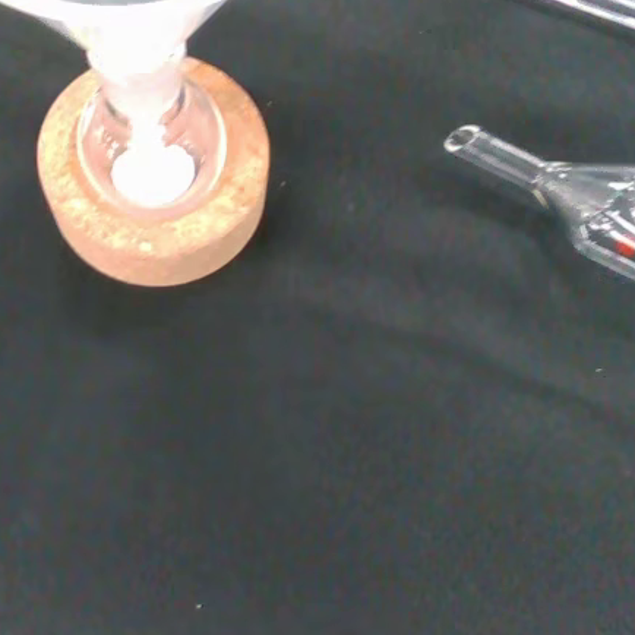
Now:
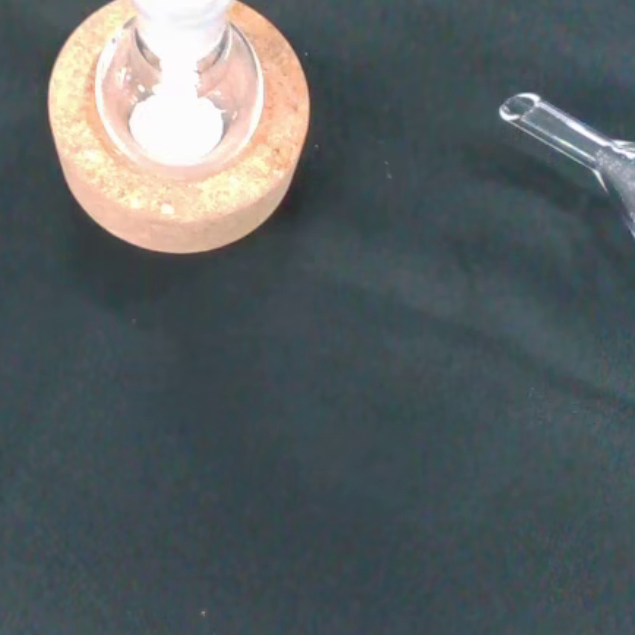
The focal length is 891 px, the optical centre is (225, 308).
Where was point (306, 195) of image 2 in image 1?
[276, 228]
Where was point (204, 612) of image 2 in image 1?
[199, 605]
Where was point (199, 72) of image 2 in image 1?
[165, 124]
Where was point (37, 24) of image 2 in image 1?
[28, 93]
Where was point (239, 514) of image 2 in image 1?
[227, 517]
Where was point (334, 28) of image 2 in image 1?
[294, 79]
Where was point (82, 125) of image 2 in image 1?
[67, 177]
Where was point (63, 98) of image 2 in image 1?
[50, 156]
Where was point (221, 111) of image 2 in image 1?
[193, 158]
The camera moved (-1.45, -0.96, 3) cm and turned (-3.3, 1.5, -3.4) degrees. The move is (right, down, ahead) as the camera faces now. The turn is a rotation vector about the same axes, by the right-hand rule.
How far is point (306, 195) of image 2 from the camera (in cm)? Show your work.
Match in image 1: (276, 228)
Lens distortion: small
Without the rotation = (276, 228) rotated by (3.3, -1.5, 3.4) degrees = (259, 179)
Parallax in x = 259 - 306 = -47 px
Pixels from centre = 259 - 225 = 34 px
Depth = (focal length * move right - pixels from centre * move ahead) / parallax = (891 * (-1.45) - 34 * 3) / (-47) = (-1291.95 - 102) / (-47) = -1393.95 / (-47) = 29.7 cm
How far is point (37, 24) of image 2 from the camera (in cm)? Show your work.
Match in image 1: (28, 93)
Lens distortion: small
Without the rotation = (28, 93) rotated by (3.3, -1.5, 3.4) degrees = (15, 24)
Parallax in x = 15 - 37 = -22 px
Pixels from centre = 15 - 225 = -210 px
Depth = (focal length * move right - pixels from centre * move ahead) / parallax = (891 * (-1.45) - (-210) * 3) / (-22) = (-1291.95 - (-630)) / (-22) = -661.95 / (-22) = 30.1 cm
